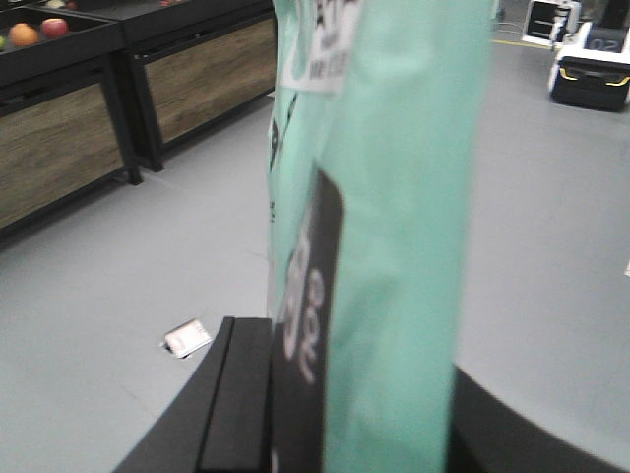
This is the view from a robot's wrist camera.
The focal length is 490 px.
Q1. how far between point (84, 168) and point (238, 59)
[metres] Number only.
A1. 1.04

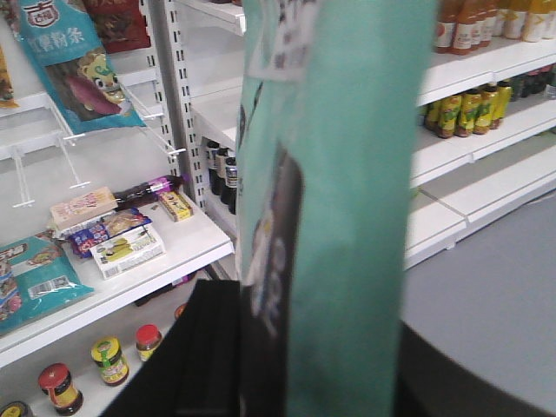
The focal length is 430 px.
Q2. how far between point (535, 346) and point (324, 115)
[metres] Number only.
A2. 1.64

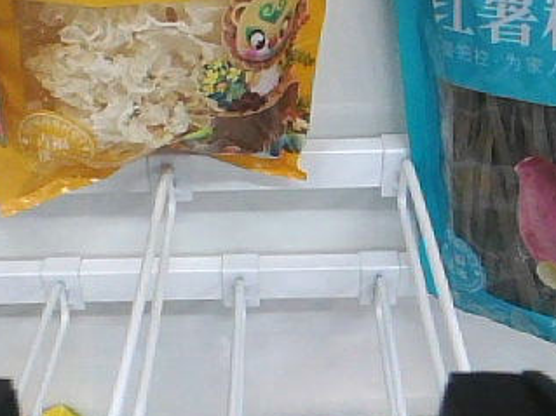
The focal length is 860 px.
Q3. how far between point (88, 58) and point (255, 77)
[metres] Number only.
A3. 0.09

